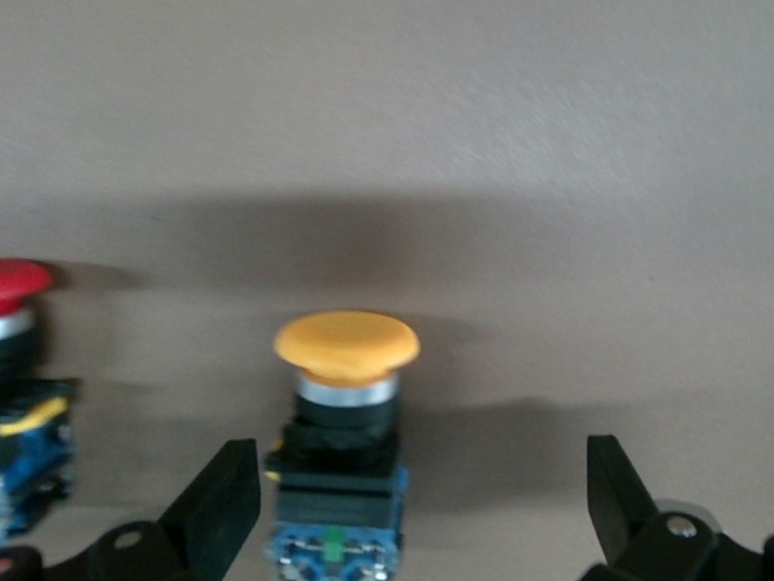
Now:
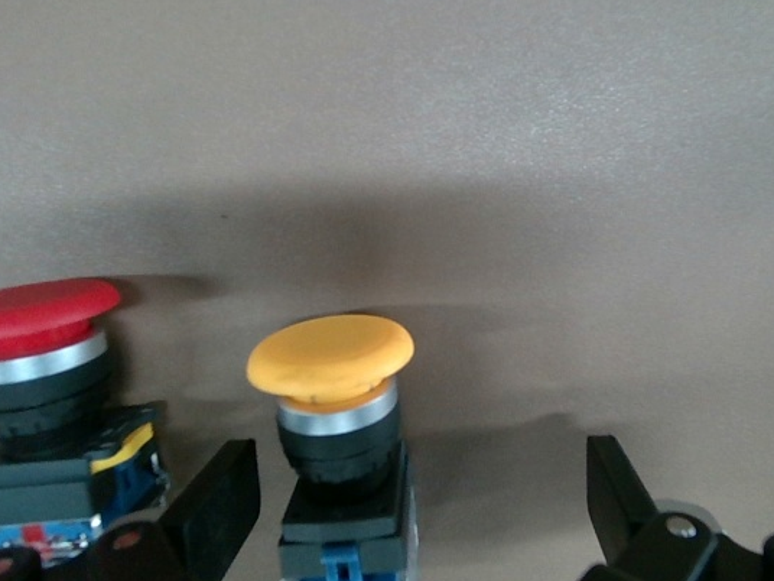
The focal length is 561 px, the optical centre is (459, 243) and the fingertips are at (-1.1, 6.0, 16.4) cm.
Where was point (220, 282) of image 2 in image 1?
[145, 277]
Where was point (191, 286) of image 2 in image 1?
[118, 278]
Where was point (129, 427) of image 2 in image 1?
[40, 398]
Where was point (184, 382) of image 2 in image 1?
[100, 363]
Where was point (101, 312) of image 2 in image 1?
[32, 292]
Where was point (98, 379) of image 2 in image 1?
[22, 352]
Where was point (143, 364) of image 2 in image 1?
[63, 343]
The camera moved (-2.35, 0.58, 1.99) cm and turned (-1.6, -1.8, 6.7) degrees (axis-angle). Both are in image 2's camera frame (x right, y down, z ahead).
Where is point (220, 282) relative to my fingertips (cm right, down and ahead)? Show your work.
In image 1: (145, 277)
Lens distortion: small
Without the rotation = (145, 277) rotated by (1.6, 1.8, -6.7) degrees = (173, 296)
Shift in x = 173 - 220 = -47 px
Pixels from centre = 173 - 459 = -286 px
Depth = (focal length * move right - pixels from centre * move ahead) / shift = (561 * (-2.35) - (-286) * 1.99) / (-47) = (-1318.35 - (-569.14)) / (-47) = -749.21 / (-47) = 15.9 cm
Right of the camera = (x - centre x) * depth / focal length = (220 - 459) * 15.9 / 561 = -6.8 cm
Down from the camera = (y - centre y) * depth / focal length = (282 - 243) * 15.9 / 561 = 1.1 cm
From the fingertips = (right, down, depth) - fingertips = (-6.8, 1.1, 15.9) - (-1.1, 6.0, 16.4) = (-5.7, -4.9, -0.5) cm
If I closed now, would that point be between the fingertips? no
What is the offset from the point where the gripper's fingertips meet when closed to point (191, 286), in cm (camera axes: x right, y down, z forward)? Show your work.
In image 1: (118, 278)
Lens distortion: small
Without the rotation = (118, 278) rotated by (1.6, 1.8, -6.7) degrees = (148, 300)
Shift in x = 148 - 191 = -43 px
Pixels from centre = 148 - 459 = -311 px
Depth = (focal length * move right - pixels from centre * move ahead) / shift = (561 * (-2.35) - (-311) * 1.99) / (-43) = (-1318.35 - (-618.89)) / (-43) = -699.46 / (-43) = 16.3 cm
Right of the camera = (x - centre x) * depth / focal length = (191 - 459) * 16.3 / 561 = -7.8 cm
Down from the camera = (y - centre y) * depth / focal length = (286 - 243) * 16.3 / 561 = 1.2 cm
From the fingertips = (right, down, depth) - fingertips = (-7.8, 1.2, 16.3) - (-1.1, 6.0, 16.4) = (-6.7, -4.8, -0.1) cm
If I closed now, would that point be between the fingertips? no
